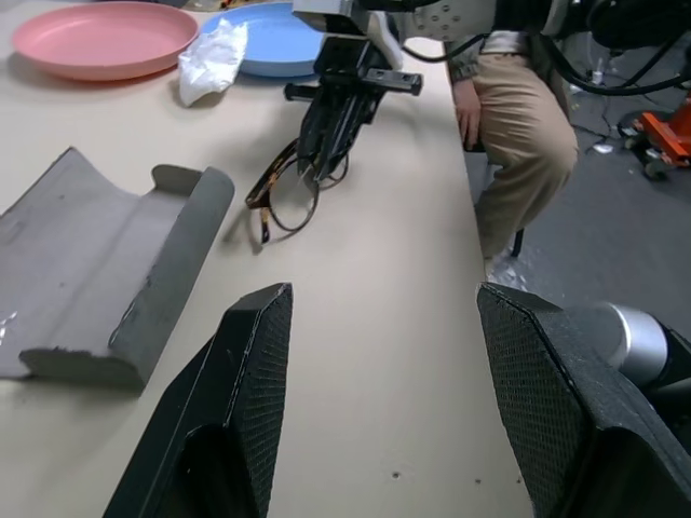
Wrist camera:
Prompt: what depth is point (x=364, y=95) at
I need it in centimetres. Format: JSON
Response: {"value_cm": 29.7}

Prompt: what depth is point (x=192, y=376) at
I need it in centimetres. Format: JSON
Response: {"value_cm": 6.8}

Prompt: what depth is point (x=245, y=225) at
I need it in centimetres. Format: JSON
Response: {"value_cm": 29.1}

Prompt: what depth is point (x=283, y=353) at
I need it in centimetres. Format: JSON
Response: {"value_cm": 9.2}

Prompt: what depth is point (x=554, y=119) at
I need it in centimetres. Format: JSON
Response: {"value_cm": 90.1}

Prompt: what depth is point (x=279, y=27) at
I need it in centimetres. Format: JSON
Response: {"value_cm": 53.9}

